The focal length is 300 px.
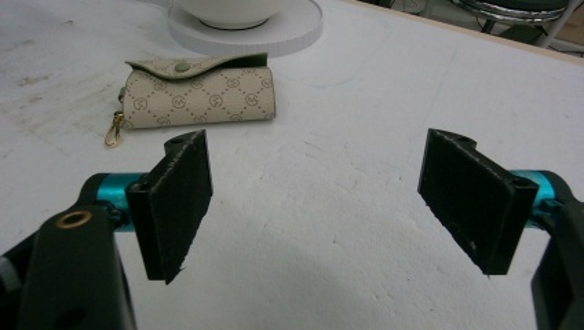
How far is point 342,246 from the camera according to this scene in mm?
155

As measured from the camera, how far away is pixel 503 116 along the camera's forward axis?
0.778ft

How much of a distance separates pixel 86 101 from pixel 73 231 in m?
0.21

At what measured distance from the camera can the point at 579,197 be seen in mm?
183

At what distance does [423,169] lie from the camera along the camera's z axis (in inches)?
4.30

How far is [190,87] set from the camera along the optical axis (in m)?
0.20

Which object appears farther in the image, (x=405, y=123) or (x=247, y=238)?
(x=405, y=123)

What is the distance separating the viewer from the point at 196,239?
153mm

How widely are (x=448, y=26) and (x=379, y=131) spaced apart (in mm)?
228

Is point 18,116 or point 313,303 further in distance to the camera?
point 18,116

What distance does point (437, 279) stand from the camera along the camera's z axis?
145 millimetres

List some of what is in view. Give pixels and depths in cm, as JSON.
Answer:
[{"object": "key pouch", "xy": [203, 88], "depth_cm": 20.2}]

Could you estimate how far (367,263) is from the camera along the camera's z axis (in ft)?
0.49

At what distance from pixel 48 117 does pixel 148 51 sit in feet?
0.35

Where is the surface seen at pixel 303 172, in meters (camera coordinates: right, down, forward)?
(0.008, 0.005, 0.188)

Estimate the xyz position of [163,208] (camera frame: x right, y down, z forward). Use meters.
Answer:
(-0.032, 0.011, 0.075)

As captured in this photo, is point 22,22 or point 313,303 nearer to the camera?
point 313,303

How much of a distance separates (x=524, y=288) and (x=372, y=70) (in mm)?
200
